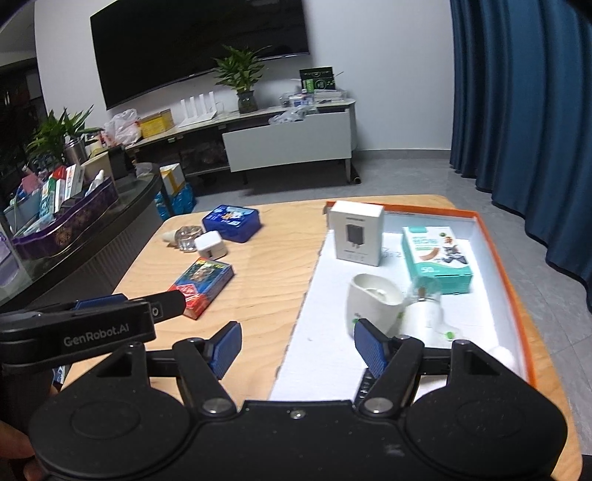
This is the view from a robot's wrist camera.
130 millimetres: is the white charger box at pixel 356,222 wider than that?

no

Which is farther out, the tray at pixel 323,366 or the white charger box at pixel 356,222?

white charger box

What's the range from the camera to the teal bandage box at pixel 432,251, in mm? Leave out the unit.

307

